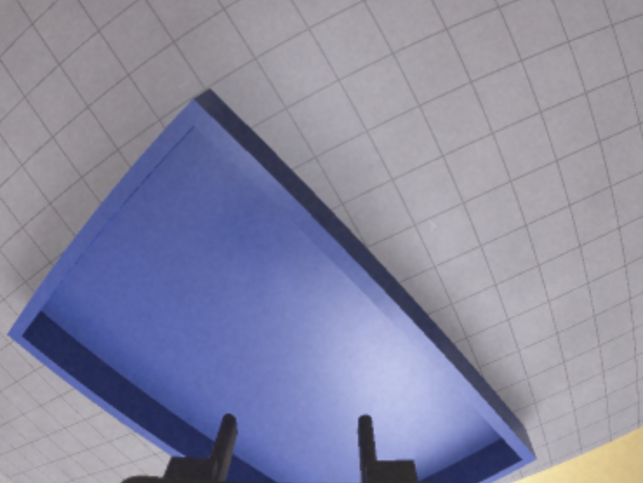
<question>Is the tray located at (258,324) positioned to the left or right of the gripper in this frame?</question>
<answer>Left.</answer>
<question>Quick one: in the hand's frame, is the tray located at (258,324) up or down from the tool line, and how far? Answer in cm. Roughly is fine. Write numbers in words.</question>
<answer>Up by two centimetres.</answer>
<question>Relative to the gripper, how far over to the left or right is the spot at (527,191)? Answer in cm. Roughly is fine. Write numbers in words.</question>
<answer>Right by nine centimetres.</answer>
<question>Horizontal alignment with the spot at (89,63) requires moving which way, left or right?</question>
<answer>Left.</answer>
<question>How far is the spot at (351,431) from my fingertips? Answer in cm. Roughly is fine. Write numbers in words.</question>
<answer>Eight centimetres.</answer>
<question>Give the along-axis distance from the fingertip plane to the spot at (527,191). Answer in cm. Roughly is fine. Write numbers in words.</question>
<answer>Three centimetres.</answer>
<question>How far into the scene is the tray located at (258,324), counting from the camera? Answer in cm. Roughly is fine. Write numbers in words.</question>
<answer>Twenty-one centimetres.</answer>
